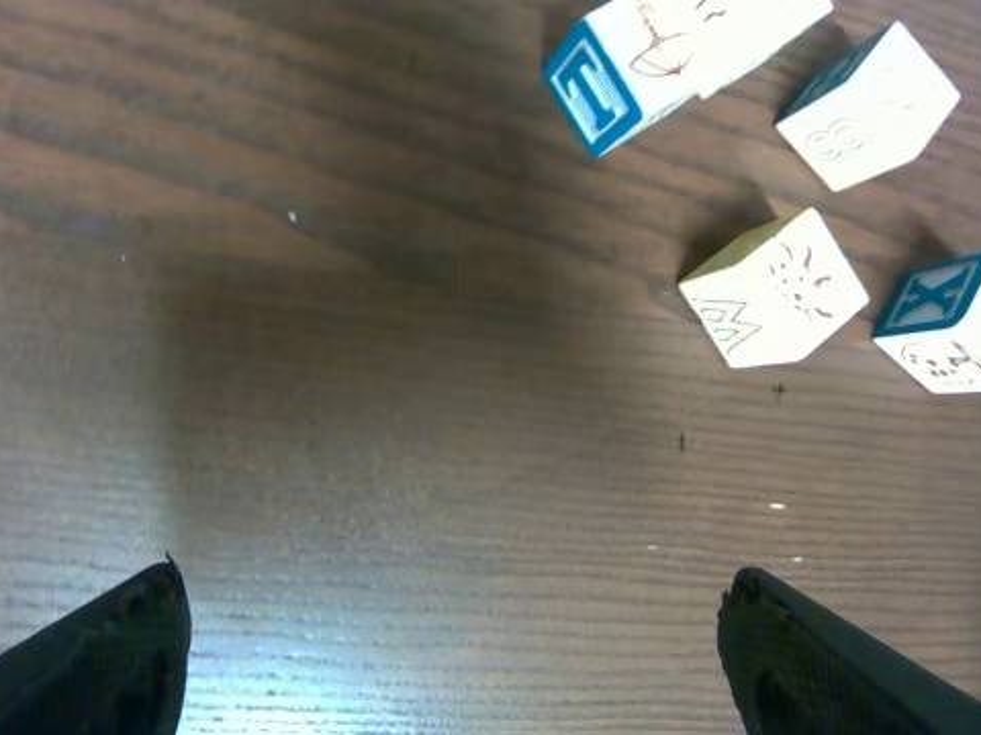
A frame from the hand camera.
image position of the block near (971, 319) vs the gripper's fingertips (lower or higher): Higher
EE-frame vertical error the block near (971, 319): 0.2 centimetres up
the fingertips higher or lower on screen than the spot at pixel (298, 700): Higher
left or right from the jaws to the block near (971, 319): Right
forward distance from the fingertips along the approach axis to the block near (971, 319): 10.5 centimetres
